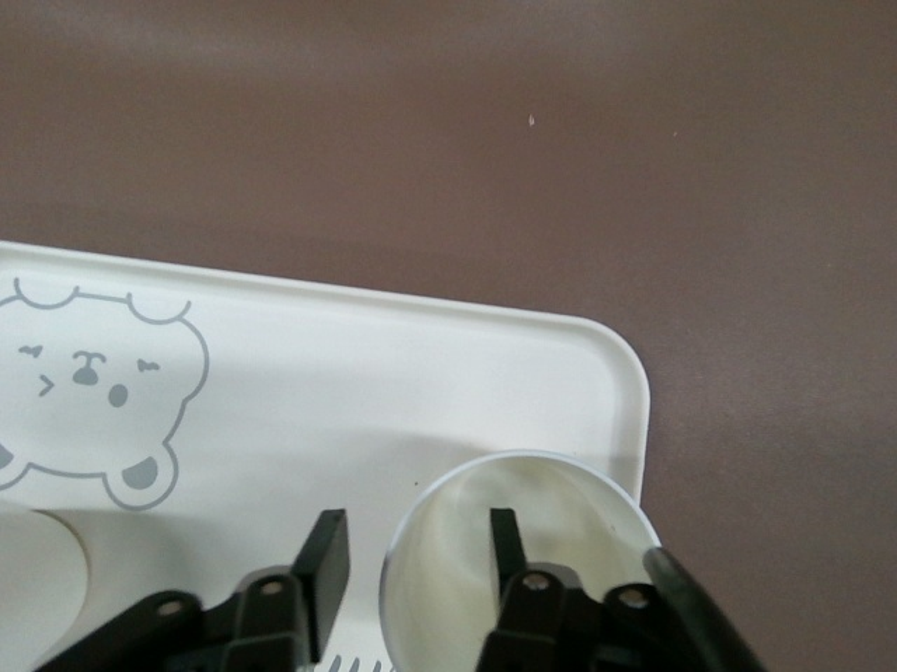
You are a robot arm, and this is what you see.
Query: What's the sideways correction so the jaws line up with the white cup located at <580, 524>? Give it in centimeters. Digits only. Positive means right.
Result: 5.9
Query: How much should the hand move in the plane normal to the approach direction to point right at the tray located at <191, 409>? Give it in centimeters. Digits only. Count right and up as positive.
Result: [-10.0, 2.1]
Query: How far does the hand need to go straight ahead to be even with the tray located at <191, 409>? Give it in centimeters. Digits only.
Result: 7.0
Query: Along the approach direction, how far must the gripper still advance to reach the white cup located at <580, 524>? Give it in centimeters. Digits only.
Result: 3.6
